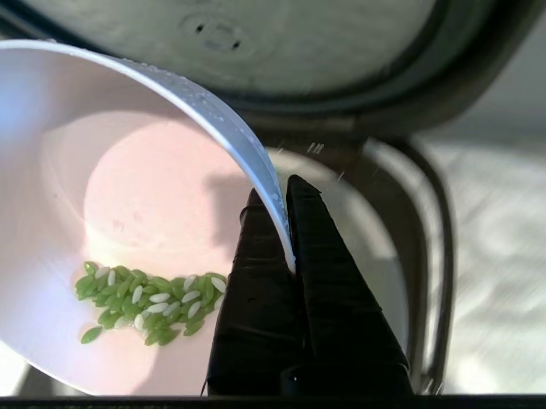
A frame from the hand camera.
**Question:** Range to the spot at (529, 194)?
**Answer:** 33.8 cm

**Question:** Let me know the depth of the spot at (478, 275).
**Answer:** 32.8 cm

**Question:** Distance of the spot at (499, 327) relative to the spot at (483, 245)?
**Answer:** 7.0 cm

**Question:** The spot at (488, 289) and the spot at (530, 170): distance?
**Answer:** 11.8 cm

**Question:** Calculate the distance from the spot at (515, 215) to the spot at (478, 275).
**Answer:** 6.4 cm

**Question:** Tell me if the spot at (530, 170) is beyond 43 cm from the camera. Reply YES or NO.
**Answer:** NO

